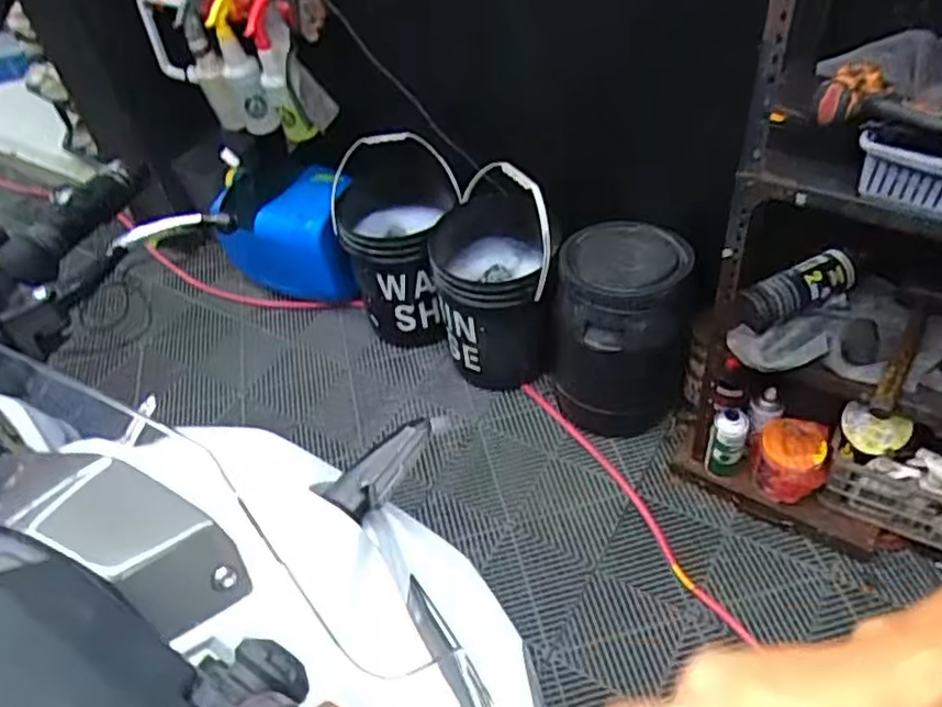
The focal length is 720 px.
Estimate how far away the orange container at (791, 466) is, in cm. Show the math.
Edges: (790, 417), (790, 504)
True span: about 17.3 cm
Apparent span = 504 - 417 = 87 px
Depth = focal length * true span / apparent span = 720 * 17.3 / 87 = 143.2 cm
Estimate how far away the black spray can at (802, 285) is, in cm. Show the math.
Edges: (733, 319), (853, 262)
True span: about 23.8 cm
Apparent span = sqrt((853 - 733)^2 + (319 - 262)^2) = 133 px
Depth = focal length * true span / apparent span = 720 * 23.8 / 133 = 128.8 cm
